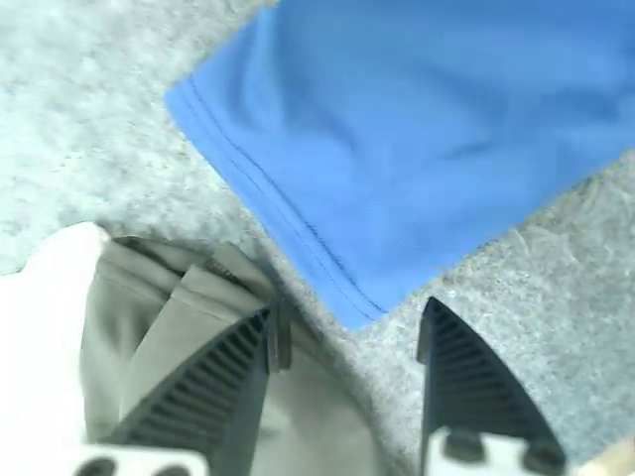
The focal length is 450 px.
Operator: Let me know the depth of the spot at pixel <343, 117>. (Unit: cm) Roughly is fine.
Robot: 22 cm from the camera.
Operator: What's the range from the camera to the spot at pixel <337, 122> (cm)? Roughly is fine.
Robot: Close to 22 cm.
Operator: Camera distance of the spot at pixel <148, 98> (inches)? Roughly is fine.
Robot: It's 9 in away.
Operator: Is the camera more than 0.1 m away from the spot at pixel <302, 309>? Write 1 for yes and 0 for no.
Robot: 1
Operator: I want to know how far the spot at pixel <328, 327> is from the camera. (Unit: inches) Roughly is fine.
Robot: It's about 10 in away.
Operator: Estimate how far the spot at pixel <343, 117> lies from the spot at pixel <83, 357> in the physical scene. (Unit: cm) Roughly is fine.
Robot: Around 18 cm.
